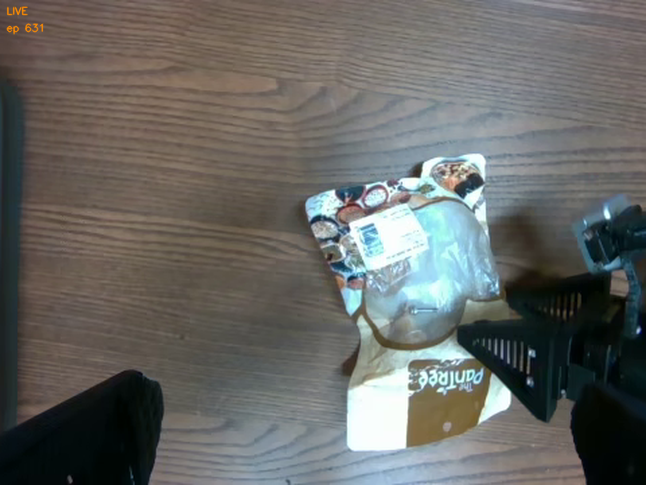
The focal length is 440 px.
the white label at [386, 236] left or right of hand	Right
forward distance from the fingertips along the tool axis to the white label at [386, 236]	21.6 cm
